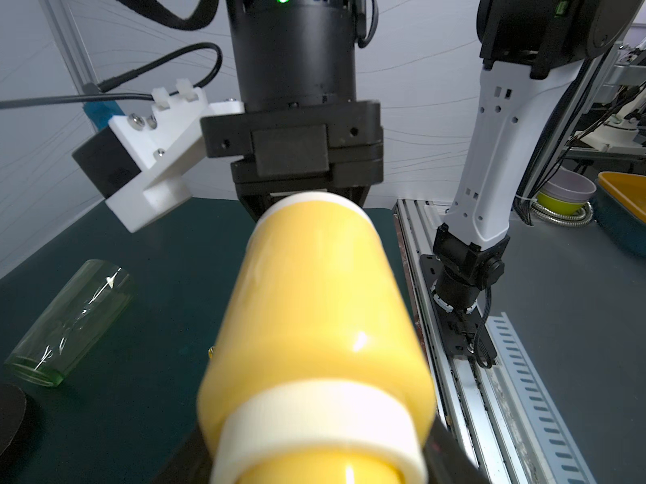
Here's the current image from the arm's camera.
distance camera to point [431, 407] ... 69 mm.
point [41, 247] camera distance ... 539 mm.
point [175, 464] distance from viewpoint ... 70 mm.
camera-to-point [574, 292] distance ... 490 mm.
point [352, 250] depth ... 87 mm.
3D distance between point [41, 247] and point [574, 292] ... 1014 mm.
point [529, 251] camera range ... 565 mm.
